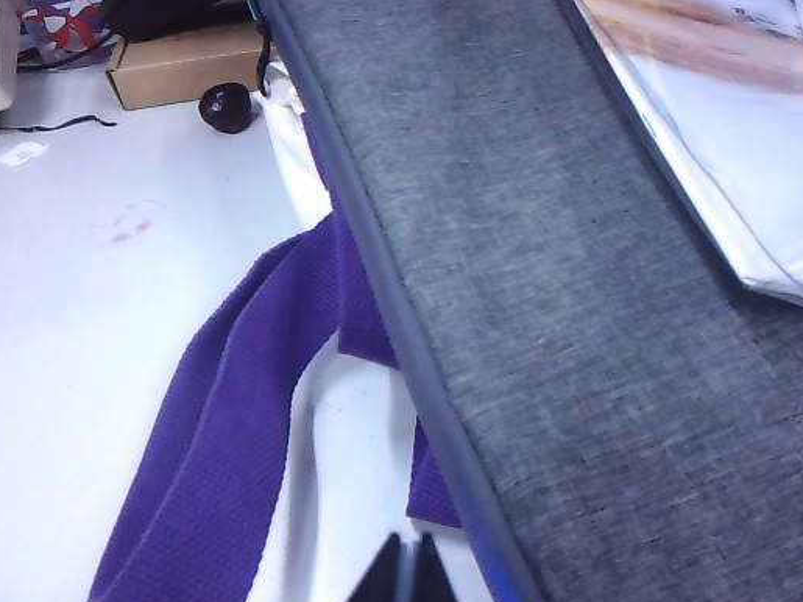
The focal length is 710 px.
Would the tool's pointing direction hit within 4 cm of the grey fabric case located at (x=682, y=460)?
No
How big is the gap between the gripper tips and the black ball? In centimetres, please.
About 36.9 cm
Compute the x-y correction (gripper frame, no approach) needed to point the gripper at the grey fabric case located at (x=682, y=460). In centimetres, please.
5.0 cm right and 2.7 cm down
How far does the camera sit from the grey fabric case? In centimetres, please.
About 14.4 cm
